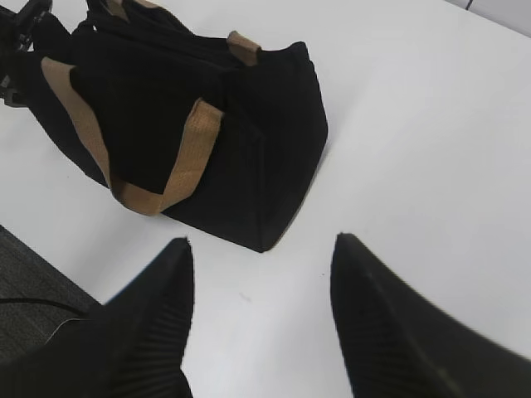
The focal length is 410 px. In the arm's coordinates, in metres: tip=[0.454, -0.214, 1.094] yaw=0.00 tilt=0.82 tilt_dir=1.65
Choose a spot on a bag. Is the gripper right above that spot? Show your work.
Bag: at (183, 124)
Where the gripper would land: (283, 328)
Gap right in the image ≈ -0.068 m
Gap up in the image ≈ 0.137 m
Image right, in the arm's axes = (cos(yaw), sin(yaw)) = (cos(0.00), sin(0.00)) = (1.000, 0.000)
Image up, in the arm's axes = (-sin(yaw), cos(yaw)) = (0.000, 1.000)
Move = gap right · image right + gap up · image up = -0.068 · (1.000, 0.000) + 0.137 · (0.000, 1.000) = (-0.068, 0.137) m
Target = tip + move = (0.454, -0.214) + (-0.068, 0.137) = (0.386, -0.077) m
Distance to move = √((-0.068)² + 0.137²) = 0.153 m
Lined up (within 0.02 m)? 0.153 ≥ 0.02, so no
